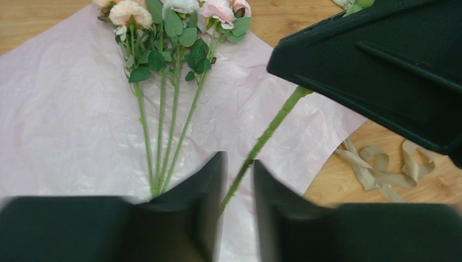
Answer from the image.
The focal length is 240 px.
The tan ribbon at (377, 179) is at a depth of 45.8 centimeters.
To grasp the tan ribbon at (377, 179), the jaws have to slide right.
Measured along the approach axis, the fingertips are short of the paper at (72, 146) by 13.6 centimeters.
